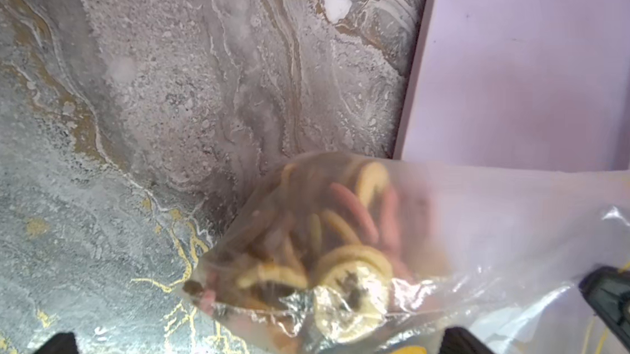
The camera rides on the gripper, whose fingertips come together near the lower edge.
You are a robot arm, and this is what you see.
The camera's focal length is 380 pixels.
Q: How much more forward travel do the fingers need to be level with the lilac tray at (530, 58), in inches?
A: The lilac tray at (530, 58): 8.8 in.
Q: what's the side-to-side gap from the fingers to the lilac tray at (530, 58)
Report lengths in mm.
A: For the lilac tray at (530, 58): 211 mm right.
